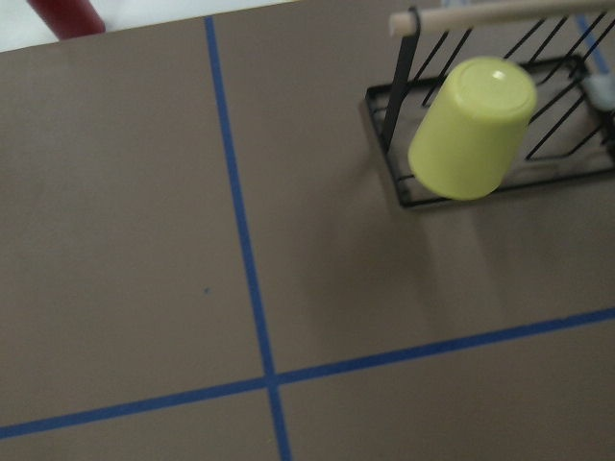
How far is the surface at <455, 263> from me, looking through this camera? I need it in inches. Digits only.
16.0
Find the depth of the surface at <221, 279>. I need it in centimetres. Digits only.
41.5
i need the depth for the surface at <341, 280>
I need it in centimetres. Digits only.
40.8
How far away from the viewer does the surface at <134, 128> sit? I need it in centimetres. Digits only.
45.6
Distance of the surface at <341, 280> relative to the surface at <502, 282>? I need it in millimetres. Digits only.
144
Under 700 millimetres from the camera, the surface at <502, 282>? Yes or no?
yes
